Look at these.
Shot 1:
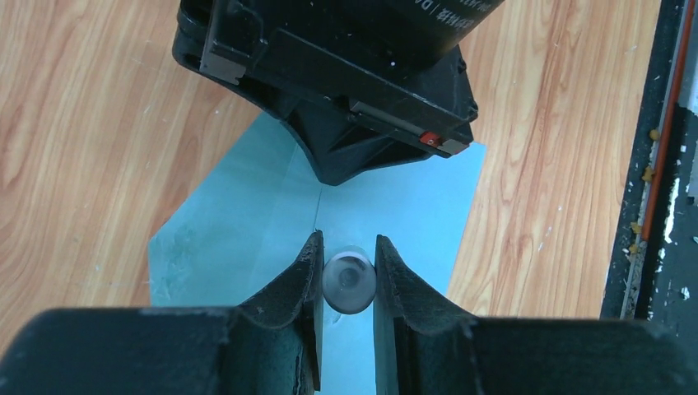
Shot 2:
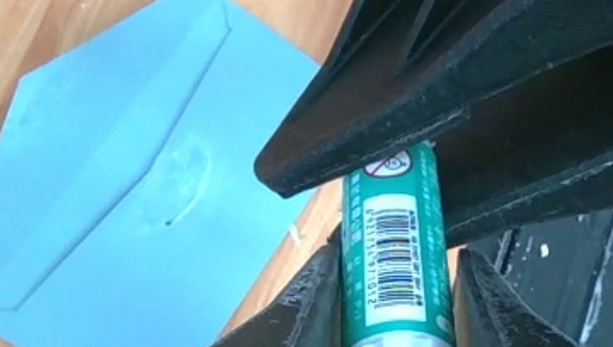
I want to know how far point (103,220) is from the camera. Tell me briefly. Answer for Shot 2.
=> Looking through the camera, point (103,220) is about 41.2 cm away.
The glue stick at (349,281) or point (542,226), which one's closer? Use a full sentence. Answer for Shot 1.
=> Of the two, point (542,226) and the glue stick at (349,281), the one nearest the camera is the glue stick at (349,281).
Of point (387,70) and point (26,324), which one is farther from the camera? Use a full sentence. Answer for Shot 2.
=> Of the two, point (26,324) and point (387,70), the farther is point (26,324).
